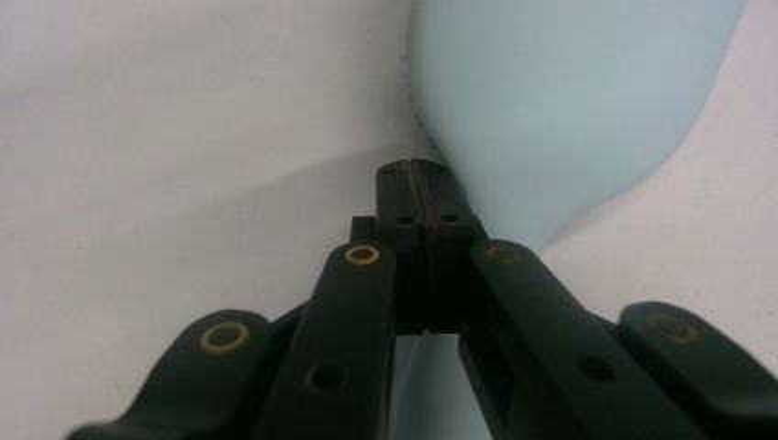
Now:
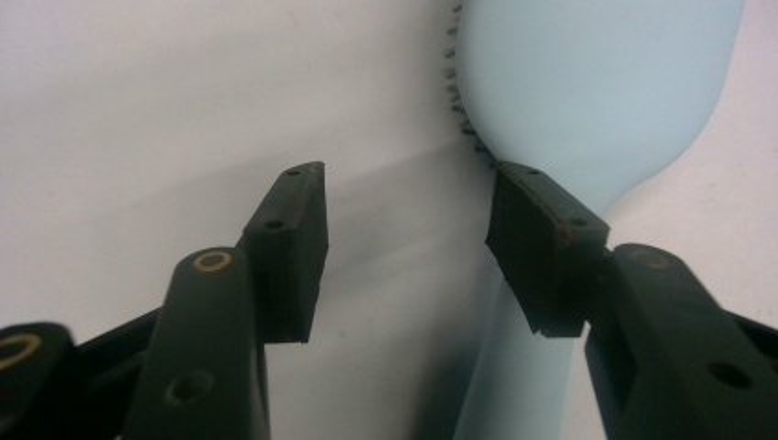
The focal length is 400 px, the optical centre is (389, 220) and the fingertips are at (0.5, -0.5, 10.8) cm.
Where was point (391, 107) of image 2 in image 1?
[348, 119]
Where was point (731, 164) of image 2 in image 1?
[727, 155]
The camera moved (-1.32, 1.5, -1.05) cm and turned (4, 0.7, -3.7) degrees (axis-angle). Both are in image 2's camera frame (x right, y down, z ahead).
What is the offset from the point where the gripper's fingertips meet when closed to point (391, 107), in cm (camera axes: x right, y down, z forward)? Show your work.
In image 1: (348, 119)
Lens distortion: small
With the camera's turn undone = (348, 119) rotated by (-4, -0.7, 3.7) degrees = (349, 146)
Shift in x = 349 - 391 = -42 px
Pixels from centre = 349 - 389 = -40 px
Depth = (focal length × move right - pixels from centre × move ahead) / shift = (400 × (-1.32) - (-40) × (-1.05)) / (-42) = (-528 - 42) / (-42) = -570 / (-42) = 13.6 cm
Right of the camera = (x - centre x) × depth / focal length = (391 - 389) × 13.6 / 400 = 0.1 cm
Down from the camera = (y - centre y) × depth / focal length = (107 - 220) × 13.6 / 400 = -3.8 cm
Offset = (right, down, depth) - fingertips = (0.1, -3.8, 13.6) - (0.5, -0.5, 10.8) = (-0.4, -3.3, 2.8) cm
Between the fingers? no
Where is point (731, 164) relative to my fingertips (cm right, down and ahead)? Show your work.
In image 1: (727, 155)
Lens distortion: small
With the camera's turn undone = (727, 155) rotated by (-4, -0.7, 3.7) degrees = (719, 205)
Shift in y = 205 - 164 = 41 px
Pixels from centre = 205 - 220 = -15 px
Depth = (focal length × move down - pixels from centre × move ahead) / shift = (400 × 1.5 - (-15) × (-1.05)) / 41 = (600 - 15.75) / 41 = 584.25 / 41 = 14.2 cm
Right of the camera ≈ 12.3 cm
Down from the camera ≈ -2.0 cm
Offset = (right, down, depth) - fingertips = (12.3, -2.0, 14.2) - (0.5, -0.5, 10.8) = (11.8, -1.5, 3.4) cm
Between the fingers? no
